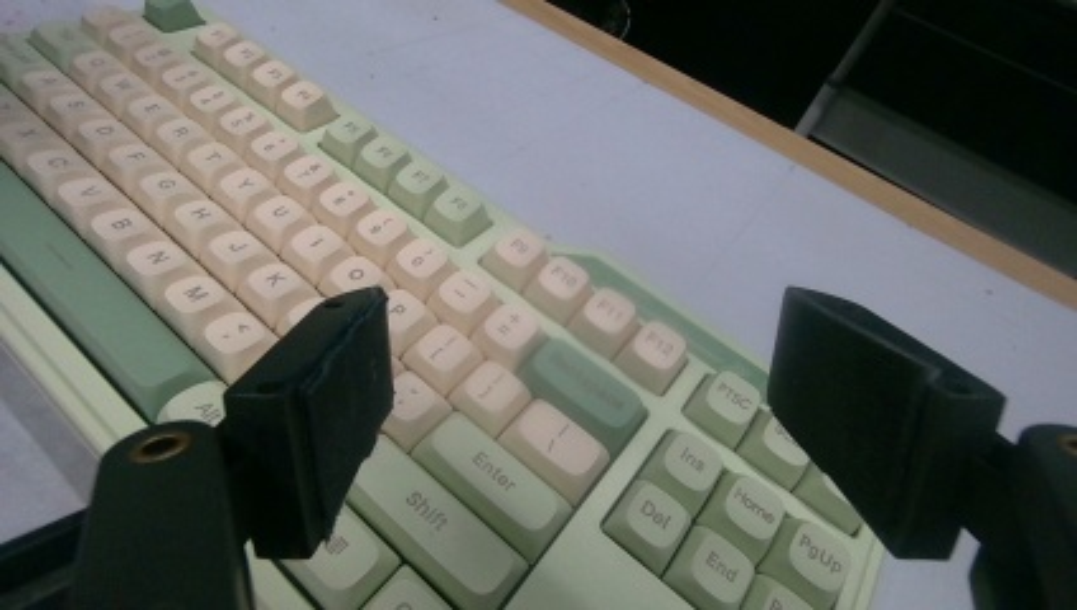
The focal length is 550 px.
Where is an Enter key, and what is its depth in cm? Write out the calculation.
Location: (501, 466)
Endpoints: (434, 430), (552, 535)
Apparent size = √((552 - 434)² + (535 - 430)²) = 158 px
True size ≈ 3.9 cm
Distance from the camera = focal length · true size / apparent size = 550 · 3.9 / 158 = 13.6 cm
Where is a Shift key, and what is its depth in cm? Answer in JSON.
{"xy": [425, 504], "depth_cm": 13.1}
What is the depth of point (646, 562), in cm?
13.8
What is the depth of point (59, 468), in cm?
14.5
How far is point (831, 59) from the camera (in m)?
1.400
